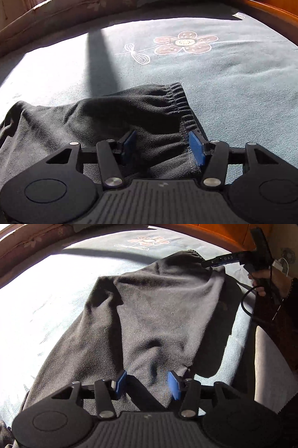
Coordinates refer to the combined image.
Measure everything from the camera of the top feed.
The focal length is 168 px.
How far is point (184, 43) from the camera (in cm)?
34.3
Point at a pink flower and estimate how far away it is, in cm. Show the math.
Pixel: (186, 42)
Opposite edges: (157, 43), (213, 41)
Span in the image = √((213 − 157)² + (43 − 41)²) = 56 px
Physical span ≈ 12.2 cm
Distance = focal length × physical span ÷ span in the image = 168 × 12.2 ÷ 56 = 36.6 cm
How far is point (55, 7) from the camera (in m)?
0.651
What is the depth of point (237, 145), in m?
0.148
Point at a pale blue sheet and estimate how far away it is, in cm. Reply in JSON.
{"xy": [247, 86], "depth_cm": 21.0}
